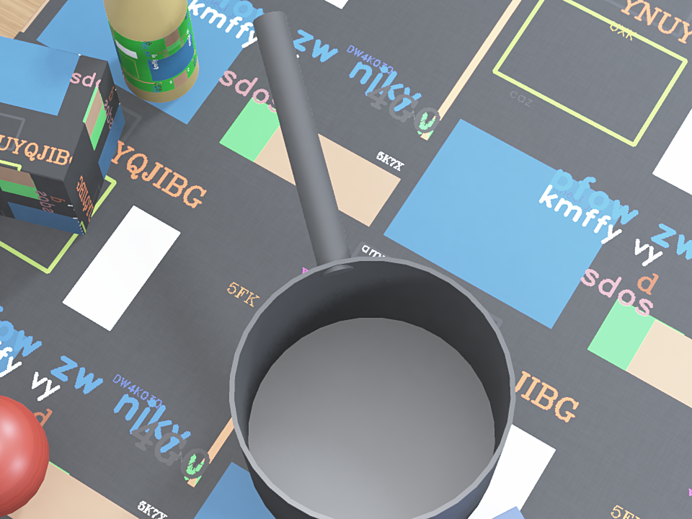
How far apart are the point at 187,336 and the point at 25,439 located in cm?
13.9

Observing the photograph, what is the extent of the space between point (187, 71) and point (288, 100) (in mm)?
137

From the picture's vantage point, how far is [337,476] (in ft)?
3.431

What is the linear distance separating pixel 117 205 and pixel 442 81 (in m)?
0.245

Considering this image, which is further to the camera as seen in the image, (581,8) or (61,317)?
(581,8)

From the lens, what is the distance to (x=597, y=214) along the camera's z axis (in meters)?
1.120

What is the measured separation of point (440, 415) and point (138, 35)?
0.316 m

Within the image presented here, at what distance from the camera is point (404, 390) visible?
3.503ft

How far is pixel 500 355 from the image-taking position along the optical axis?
39.08 inches

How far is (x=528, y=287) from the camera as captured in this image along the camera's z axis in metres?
1.099

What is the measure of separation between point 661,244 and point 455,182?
0.146 meters

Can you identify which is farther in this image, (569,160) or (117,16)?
(569,160)

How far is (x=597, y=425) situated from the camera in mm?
1062

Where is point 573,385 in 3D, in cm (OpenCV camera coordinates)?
(14.9, 8.2, 107.2)

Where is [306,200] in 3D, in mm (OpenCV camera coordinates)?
(-24, -36, 1016)

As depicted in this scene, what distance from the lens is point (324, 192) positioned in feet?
3.332

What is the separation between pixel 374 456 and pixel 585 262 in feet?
0.649

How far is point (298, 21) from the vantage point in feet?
3.875

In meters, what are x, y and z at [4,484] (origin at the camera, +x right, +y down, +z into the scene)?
(-0.206, 0.135, 0.989)

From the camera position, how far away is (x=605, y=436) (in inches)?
41.68
